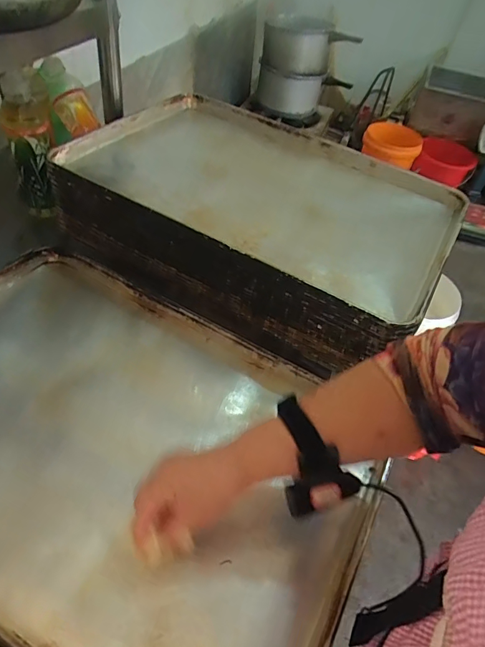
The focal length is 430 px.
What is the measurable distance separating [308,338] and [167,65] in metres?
1.247

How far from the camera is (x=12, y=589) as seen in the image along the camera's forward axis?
1.284ft

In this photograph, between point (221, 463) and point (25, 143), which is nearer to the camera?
point (221, 463)

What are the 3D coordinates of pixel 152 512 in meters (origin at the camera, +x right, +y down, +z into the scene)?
(-0.081, 0.171, 0.388)

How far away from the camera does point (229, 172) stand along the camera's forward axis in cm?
74.3

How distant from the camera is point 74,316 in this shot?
63.4 centimetres

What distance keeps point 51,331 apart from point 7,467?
0.214m

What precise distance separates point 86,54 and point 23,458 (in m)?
1.004

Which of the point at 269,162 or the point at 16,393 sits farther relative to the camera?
the point at 269,162

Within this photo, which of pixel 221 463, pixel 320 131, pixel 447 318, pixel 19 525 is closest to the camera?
pixel 221 463

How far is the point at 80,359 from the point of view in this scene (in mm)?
576

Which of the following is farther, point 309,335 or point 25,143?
point 25,143

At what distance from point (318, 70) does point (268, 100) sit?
0.376m

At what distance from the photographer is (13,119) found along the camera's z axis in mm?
642

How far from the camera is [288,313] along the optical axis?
22.49 inches

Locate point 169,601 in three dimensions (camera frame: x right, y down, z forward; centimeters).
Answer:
(-6.7, 25.9, 39.9)

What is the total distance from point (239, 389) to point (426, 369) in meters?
0.277

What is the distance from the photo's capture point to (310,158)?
0.825m

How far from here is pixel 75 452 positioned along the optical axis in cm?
47.5

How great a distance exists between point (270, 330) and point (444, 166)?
2.424m

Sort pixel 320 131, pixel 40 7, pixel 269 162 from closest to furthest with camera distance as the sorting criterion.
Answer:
pixel 40 7 < pixel 269 162 < pixel 320 131

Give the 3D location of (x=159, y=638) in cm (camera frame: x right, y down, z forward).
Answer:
(-7.4, 28.0, 38.2)

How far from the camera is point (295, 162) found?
82.6 centimetres
